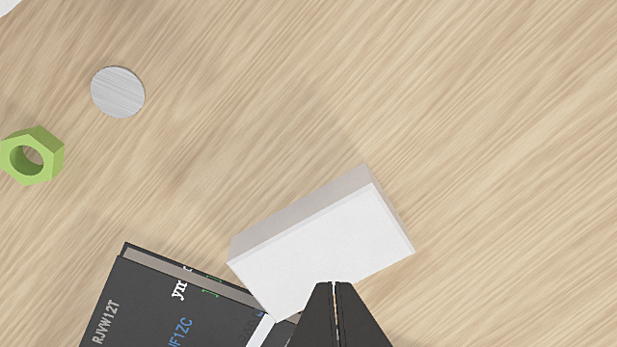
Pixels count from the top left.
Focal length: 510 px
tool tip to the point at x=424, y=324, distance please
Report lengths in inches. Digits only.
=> 3.1
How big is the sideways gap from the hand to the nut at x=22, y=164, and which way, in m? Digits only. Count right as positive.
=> -0.120
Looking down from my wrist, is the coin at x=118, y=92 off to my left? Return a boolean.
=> true
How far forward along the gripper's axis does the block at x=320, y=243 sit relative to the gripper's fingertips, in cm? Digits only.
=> 1.7
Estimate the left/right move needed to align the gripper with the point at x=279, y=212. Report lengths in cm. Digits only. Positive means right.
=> -2.1
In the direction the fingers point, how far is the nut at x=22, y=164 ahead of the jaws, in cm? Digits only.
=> 3.2
